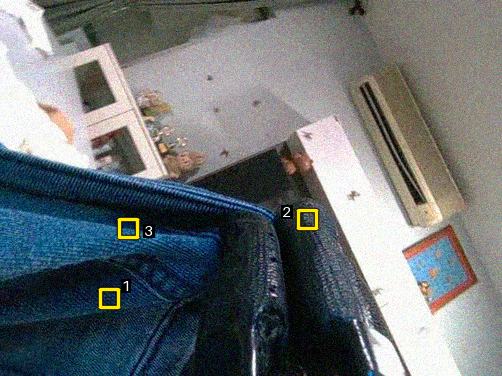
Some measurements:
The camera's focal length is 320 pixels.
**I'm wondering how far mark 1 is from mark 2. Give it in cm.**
6.2 cm.

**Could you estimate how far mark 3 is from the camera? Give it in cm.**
9.3 cm.

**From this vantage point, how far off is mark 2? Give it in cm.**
7.7 cm.

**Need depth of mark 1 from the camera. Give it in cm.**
9.2 cm.

